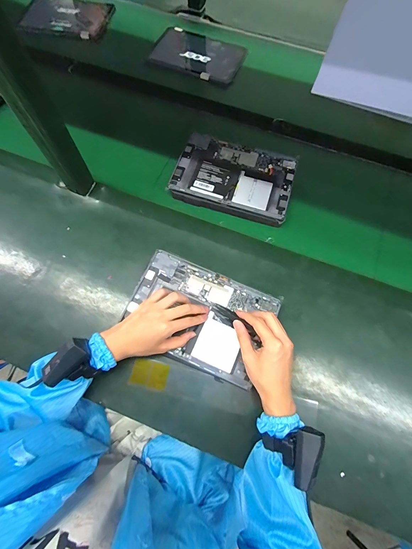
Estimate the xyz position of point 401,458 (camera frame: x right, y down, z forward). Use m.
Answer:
(0.315, 0.295, 0.417)

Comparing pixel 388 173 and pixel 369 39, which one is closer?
pixel 369 39

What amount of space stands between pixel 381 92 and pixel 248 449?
2.278 ft

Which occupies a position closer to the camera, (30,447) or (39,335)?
(30,447)

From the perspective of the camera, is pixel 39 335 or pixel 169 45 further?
pixel 169 45

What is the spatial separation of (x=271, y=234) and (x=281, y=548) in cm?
48.6

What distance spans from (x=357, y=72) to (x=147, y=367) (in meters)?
0.676

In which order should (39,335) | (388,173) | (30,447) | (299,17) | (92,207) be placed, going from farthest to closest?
(299,17) → (388,173) → (92,207) → (39,335) → (30,447)

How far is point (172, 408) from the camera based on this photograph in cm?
42.9

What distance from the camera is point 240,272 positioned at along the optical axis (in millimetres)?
517

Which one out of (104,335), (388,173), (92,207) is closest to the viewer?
(104,335)

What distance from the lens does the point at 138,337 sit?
1.350 feet

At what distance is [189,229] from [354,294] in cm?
34.8

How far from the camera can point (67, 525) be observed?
231 millimetres

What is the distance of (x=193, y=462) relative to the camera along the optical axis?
46.6cm

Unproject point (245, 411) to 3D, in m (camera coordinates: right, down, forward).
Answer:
(0.066, 0.225, 0.426)

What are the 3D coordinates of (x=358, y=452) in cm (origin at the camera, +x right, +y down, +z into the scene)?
(25.2, 29.4, 42.8)

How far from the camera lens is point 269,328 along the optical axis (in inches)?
15.60

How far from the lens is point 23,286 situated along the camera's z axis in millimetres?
514

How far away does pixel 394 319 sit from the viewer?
1.591 ft

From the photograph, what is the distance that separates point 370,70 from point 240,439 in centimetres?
69.6

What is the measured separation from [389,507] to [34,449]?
20.42 inches

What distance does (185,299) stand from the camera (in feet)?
1.451
